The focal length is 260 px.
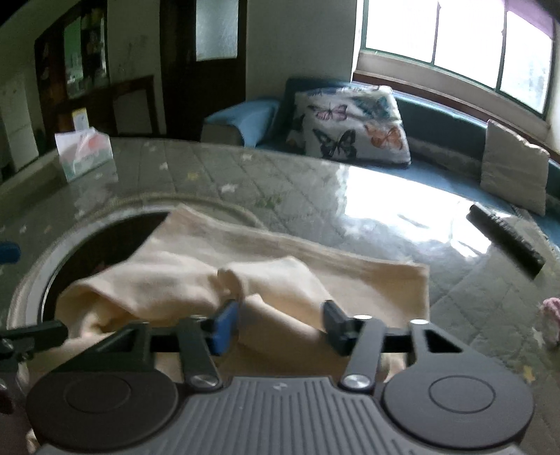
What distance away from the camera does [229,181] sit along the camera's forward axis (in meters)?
0.373

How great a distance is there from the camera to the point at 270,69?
1564 millimetres

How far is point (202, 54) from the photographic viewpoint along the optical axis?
1.879m

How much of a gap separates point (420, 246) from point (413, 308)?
4.33 inches

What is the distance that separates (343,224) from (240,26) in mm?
1941

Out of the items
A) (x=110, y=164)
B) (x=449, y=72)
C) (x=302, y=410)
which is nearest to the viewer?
(x=302, y=410)

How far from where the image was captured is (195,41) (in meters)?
1.742

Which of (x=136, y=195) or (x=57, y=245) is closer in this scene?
(x=57, y=245)

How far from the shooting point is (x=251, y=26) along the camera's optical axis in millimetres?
1377

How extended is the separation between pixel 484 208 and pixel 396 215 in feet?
0.638

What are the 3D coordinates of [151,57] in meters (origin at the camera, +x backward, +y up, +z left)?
(-1.678, 1.671, 1.164)

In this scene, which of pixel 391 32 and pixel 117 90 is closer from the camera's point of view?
pixel 391 32

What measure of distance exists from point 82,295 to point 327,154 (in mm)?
1259

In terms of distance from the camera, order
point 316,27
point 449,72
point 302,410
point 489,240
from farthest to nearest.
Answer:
point 449,72, point 316,27, point 489,240, point 302,410

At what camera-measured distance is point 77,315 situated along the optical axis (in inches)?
6.31

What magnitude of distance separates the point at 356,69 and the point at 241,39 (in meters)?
1.012

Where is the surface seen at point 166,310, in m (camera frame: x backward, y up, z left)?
(-0.180, -0.051, 0.087)

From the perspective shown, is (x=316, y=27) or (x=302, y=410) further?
(x=316, y=27)

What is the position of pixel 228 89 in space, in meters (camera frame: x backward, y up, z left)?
(-1.858, 1.279, 0.434)

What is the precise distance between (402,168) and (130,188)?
133.1 cm

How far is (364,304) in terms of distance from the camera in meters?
0.210

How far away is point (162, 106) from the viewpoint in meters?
1.967

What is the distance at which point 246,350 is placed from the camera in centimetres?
15.9
